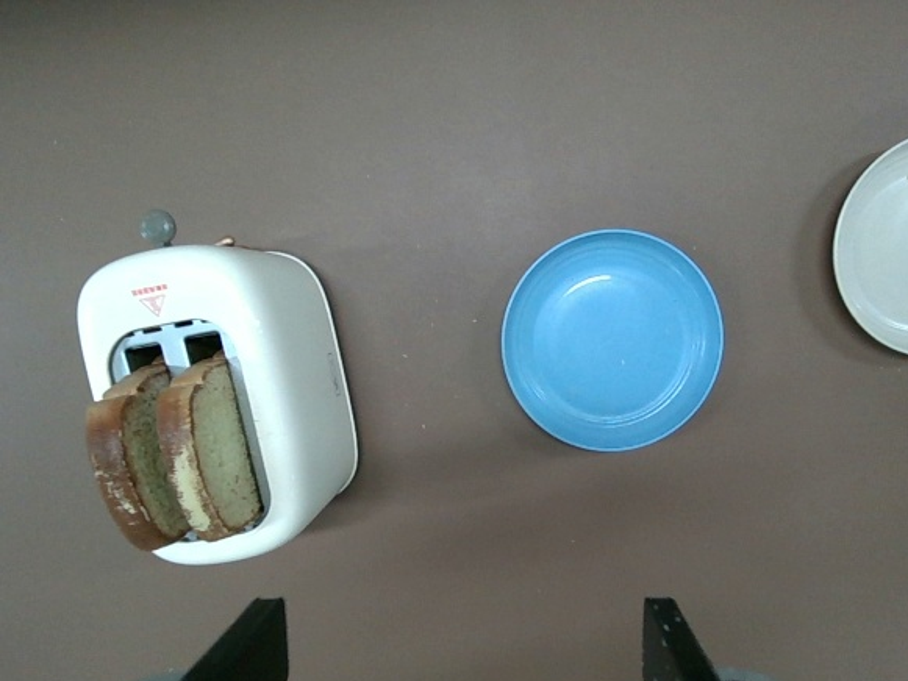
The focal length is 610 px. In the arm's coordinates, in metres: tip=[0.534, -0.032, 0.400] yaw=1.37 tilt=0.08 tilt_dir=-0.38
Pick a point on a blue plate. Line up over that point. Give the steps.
Blue plate: at (613, 320)
Going straight down, the gripper lands at: (500, 376)
Error right in the picture ≈ 0.105 m
Error up in the picture ≈ 0.050 m
Picture right, in the arm's axes = (cos(yaw), sin(yaw)) = (cos(1.37), sin(1.37)) = (0.199, 0.980)
Picture up, in the arm's axes = (-sin(yaw), cos(yaw)) = (-0.980, 0.199)
Move = error right × picture right + error up × picture up = 0.105 × (0.199, 0.980) + 0.050 × (-0.980, 0.199) = (-0.028, 0.113) m
Goal = tip + move = (0.534, -0.032) + (-0.028, 0.113) = (0.506, 0.081) m
Distance to move = √((-0.028)² + 0.113²) = 0.116 m
Lined up to begin with (within 0.02 m)? 0.116 ≥ 0.02, so no
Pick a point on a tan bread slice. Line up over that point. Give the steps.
Tan bread slice: at (122, 445)
Going straight down, the gripper lands at: (500, 376)
Error right in the picture ≈ -0.210 m
Error up in the picture ≈ 0.000 m
Picture right, in the arm's axes = (cos(yaw), sin(yaw)) = (cos(1.37), sin(1.37)) = (0.199, 0.980)
Picture up, in the arm's axes = (-sin(yaw), cos(yaw)) = (-0.980, 0.199)
Move = error right × picture right + error up × picture up = -0.210 × (0.199, 0.980) + 0.000 × (-0.980, 0.199) = (-0.042, -0.206) m
Goal = tip + move = (0.534, -0.032) + (-0.042, -0.206) = (0.492, -0.238) m
Distance to move = √((-0.042)² + (-0.206)²) = 0.210 m
Lined up to begin with (within 0.02 m)? 0.210 ≥ 0.02, so no
